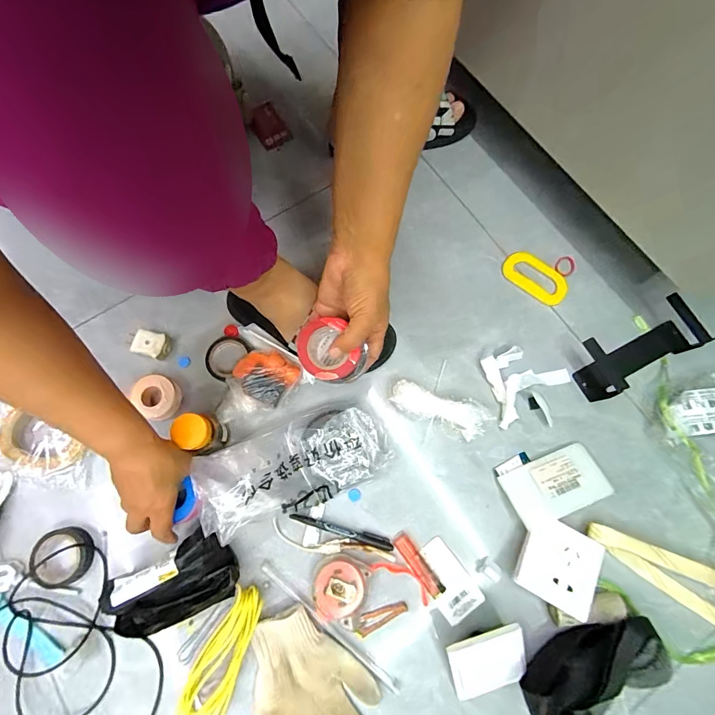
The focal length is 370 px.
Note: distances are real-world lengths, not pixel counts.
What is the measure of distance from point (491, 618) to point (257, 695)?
0.299 meters

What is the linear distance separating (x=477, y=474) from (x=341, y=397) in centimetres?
22.3

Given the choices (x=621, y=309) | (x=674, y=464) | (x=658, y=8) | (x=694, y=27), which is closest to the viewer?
(x=694, y=27)

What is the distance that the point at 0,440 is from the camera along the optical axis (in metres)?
0.511

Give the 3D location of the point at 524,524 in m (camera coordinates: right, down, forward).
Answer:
(0.217, 0.218, 0.484)

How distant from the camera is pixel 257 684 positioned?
44.6 centimetres

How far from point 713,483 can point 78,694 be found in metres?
0.882

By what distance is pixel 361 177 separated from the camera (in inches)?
13.05

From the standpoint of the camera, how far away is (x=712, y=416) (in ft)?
1.837

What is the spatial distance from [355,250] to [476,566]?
42.7 centimetres

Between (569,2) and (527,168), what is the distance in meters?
0.220

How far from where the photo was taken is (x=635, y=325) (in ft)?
2.051

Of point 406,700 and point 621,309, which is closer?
point 406,700

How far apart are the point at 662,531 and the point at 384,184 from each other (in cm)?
59.0

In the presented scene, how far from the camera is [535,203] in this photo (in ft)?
2.183

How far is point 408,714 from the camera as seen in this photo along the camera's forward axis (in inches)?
17.44

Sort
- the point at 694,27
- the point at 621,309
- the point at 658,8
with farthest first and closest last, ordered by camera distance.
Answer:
the point at 621,309 → the point at 658,8 → the point at 694,27

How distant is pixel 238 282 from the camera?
344 millimetres

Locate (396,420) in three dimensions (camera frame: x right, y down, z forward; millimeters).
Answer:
(57, 94, 552)

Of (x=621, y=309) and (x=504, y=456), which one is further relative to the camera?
(x=621, y=309)

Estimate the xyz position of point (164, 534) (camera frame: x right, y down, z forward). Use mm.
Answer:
(-228, 208, 437)

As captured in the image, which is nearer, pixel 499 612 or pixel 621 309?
pixel 499 612

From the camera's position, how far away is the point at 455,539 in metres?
0.495
